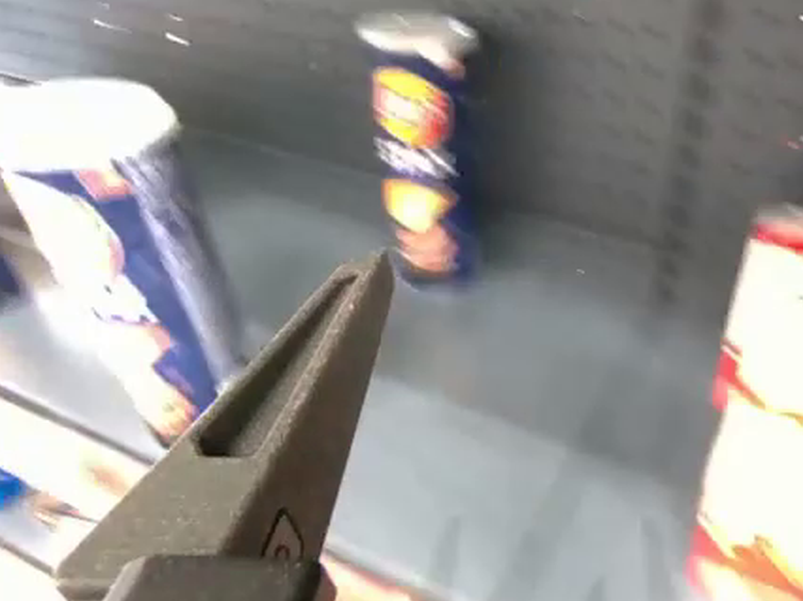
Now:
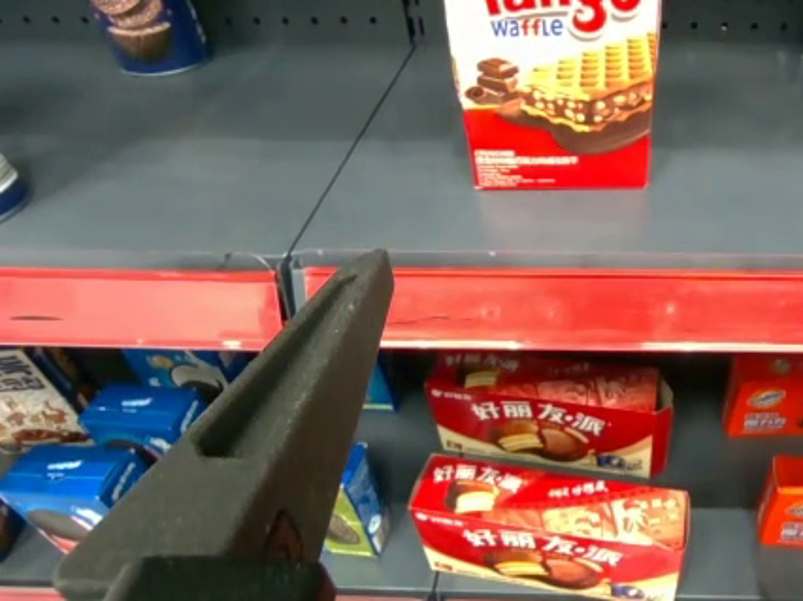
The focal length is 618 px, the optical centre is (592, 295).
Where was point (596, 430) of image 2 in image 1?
out of view
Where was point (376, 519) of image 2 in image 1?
out of view
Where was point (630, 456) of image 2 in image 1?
out of view
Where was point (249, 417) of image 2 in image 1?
on the gripper
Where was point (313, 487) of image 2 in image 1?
on the gripper
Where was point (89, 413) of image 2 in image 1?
hidden
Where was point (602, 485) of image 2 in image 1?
out of view
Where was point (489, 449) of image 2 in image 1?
out of view
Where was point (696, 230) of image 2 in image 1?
out of view
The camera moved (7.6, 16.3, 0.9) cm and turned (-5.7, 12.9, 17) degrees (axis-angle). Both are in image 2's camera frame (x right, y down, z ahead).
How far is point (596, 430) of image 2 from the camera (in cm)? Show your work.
In image 1: out of view, so can't triangulate
Depth by eye: about 55.5 cm
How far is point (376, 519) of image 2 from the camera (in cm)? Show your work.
In image 1: out of view, so can't triangulate
Depth by eye: about 54.4 cm
